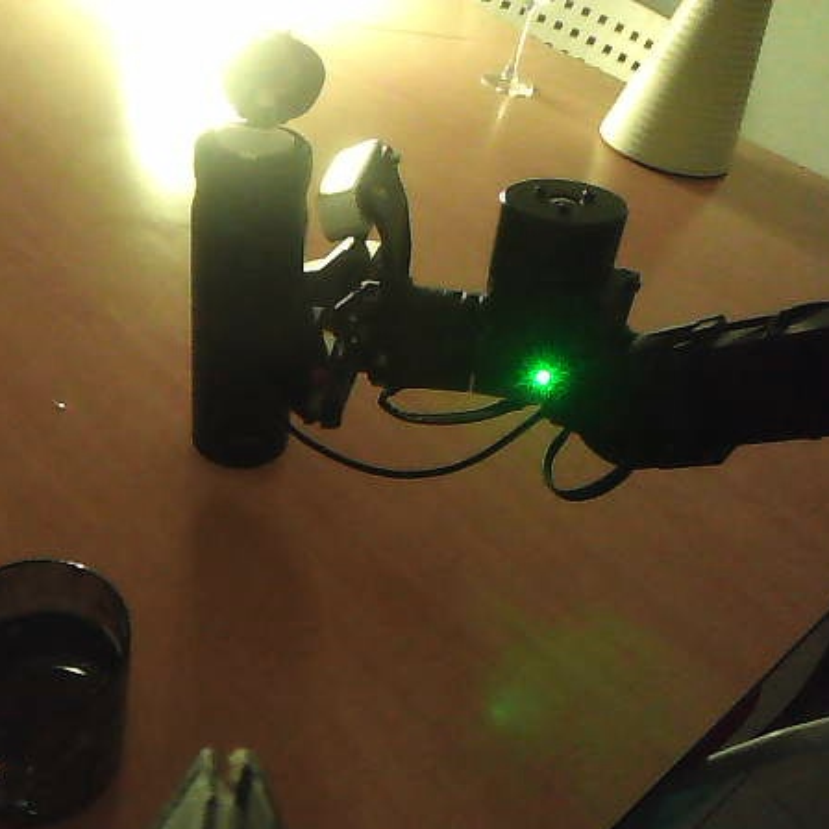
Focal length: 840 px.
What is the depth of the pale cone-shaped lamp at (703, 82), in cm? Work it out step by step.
Real size ≈ 12.9 cm
Opposite edges: (641, 66), (748, 95)
Apparent size = sqrt((748 - 641)^2 + (95 - 66)^2) = 111 px
Depth = focal length * real size / apparent size = 840 * 12.9 / 111 = 97.6 cm
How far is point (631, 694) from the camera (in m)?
0.480
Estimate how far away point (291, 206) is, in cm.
43.9
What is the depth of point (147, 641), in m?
0.461
